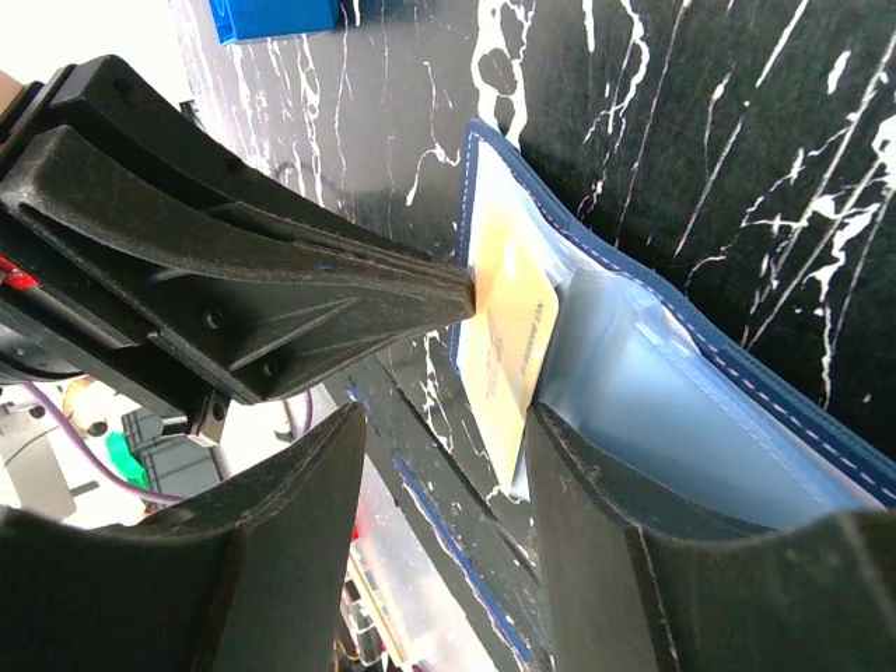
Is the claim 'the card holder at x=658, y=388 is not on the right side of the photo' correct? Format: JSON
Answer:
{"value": "no"}
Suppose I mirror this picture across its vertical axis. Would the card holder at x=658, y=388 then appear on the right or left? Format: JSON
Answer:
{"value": "left"}
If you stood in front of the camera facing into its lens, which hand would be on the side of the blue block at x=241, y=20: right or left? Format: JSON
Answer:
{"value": "right"}
